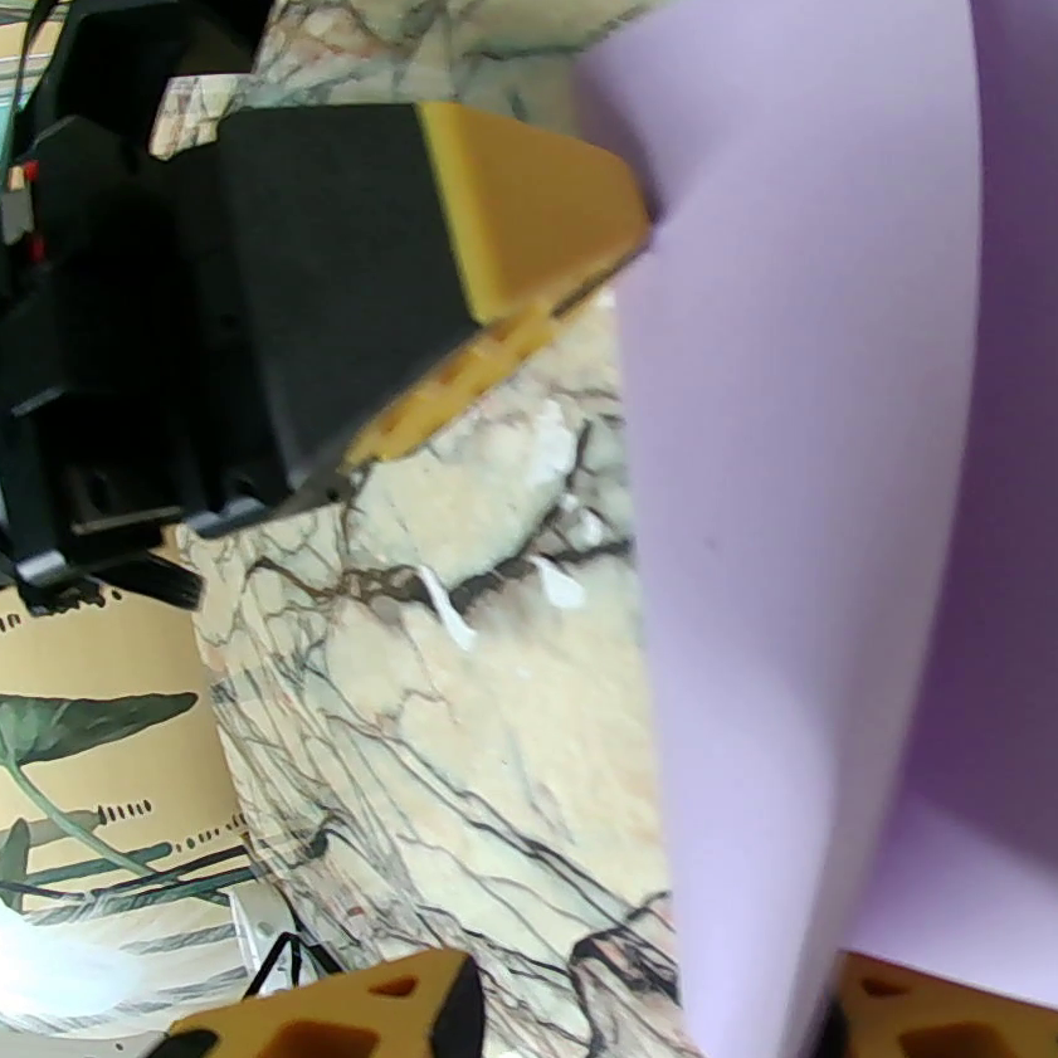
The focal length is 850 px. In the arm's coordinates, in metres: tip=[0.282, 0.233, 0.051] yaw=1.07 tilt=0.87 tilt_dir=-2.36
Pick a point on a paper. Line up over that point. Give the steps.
Paper: pixel (809, 337)
Where the gripper would land: (897, 773)
Gap right in the image ≈ -0.023 m
Gap up in the image ≈ 0.063 m
Image right, in the arm's axes = (cos(yaw), sin(yaw)) = (cos(1.07), sin(1.07)) = (0.480, 0.877)
Image up, in the arm's axes = (-sin(yaw), cos(yaw)) = (-0.877, 0.480)
Move = gap right × image right + gap up × image up = -0.023 × (0.480, 0.877) + 0.063 × (-0.877, 0.480) = (-0.066, 0.010) m
Goal = tip + move = (0.282, 0.233) + (-0.066, 0.010) = (0.216, 0.243) m
Length of the move = √((-0.066)² + 0.010²) = 0.067 m
Lined up to begin with (within 0.02 m)? 0.067 ≥ 0.02, so no
